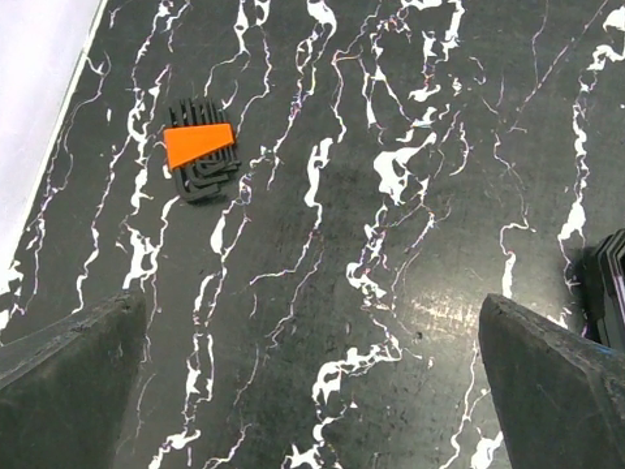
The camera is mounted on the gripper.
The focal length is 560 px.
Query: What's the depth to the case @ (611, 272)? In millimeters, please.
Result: roughly 315 mm
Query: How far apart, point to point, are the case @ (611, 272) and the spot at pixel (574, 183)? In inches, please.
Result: roughly 3.3 in
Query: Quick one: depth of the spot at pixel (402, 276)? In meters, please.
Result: roughly 0.377 m
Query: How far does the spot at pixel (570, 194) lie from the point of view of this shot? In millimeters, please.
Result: roughly 376 mm
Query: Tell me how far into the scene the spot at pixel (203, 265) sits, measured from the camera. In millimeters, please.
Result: roughly 396 mm
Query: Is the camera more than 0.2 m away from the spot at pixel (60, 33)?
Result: yes
